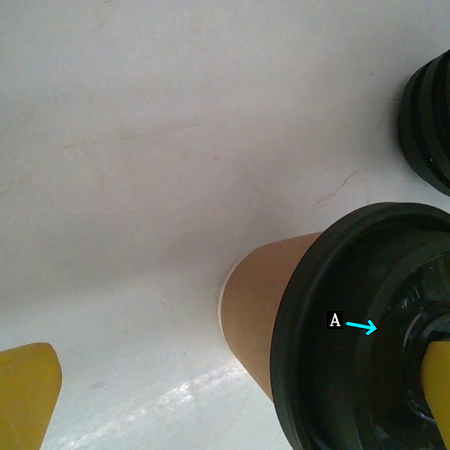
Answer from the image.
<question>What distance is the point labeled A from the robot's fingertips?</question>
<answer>1.3 inches.</answer>
